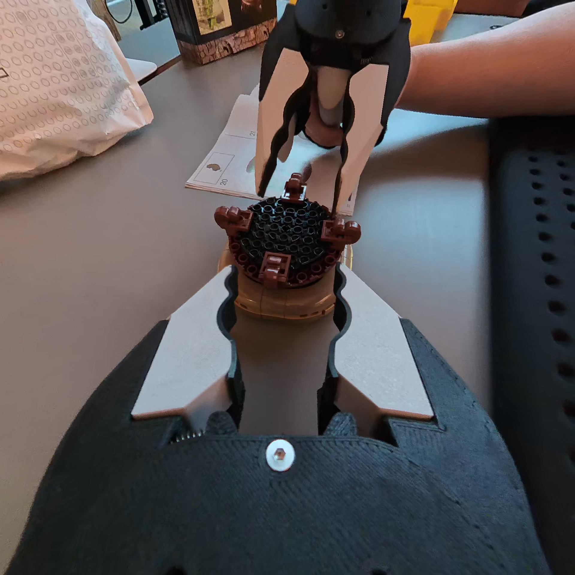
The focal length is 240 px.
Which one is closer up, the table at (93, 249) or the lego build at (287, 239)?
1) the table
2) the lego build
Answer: 2
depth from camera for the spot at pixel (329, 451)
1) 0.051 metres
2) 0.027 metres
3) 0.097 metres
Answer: 1
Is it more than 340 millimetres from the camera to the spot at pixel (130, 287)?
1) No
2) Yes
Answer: 1
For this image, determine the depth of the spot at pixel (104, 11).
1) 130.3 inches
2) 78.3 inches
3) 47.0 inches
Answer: 2
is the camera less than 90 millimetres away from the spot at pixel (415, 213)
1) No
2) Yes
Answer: 1
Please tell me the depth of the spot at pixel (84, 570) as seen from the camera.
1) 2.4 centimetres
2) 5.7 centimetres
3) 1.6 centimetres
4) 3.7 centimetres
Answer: 4
